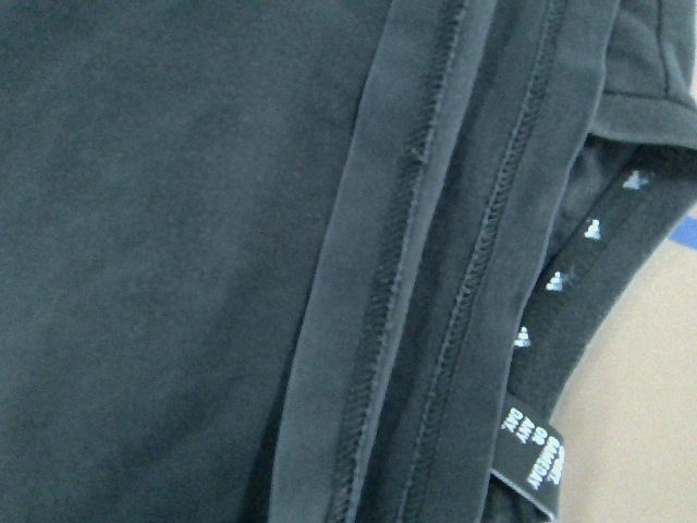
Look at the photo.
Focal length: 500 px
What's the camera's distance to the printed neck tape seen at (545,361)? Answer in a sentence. Seen from the camera, the printed neck tape seen at (545,361) lies at a depth of 15.2 centimeters.
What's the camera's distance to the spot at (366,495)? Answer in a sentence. Seen from the camera, the spot at (366,495) lies at a depth of 14.1 centimeters.
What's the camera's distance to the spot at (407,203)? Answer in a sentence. Seen from the camera, the spot at (407,203) lies at a depth of 14.1 centimeters.
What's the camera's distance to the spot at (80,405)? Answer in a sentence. Seen from the camera, the spot at (80,405) lies at a depth of 12.7 centimeters.
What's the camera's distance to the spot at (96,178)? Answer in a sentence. Seen from the camera, the spot at (96,178) lies at a depth of 13.7 centimeters.
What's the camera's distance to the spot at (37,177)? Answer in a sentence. Seen from the camera, the spot at (37,177) lies at a depth of 13.8 centimeters.
